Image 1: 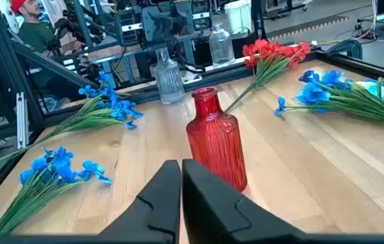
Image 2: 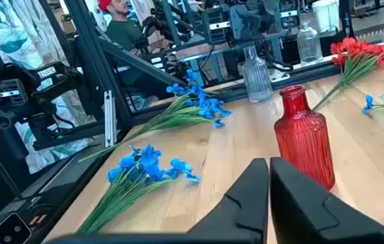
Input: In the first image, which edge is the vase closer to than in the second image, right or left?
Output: Left
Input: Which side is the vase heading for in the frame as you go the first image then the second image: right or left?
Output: Right
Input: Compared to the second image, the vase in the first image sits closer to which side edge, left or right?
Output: Left
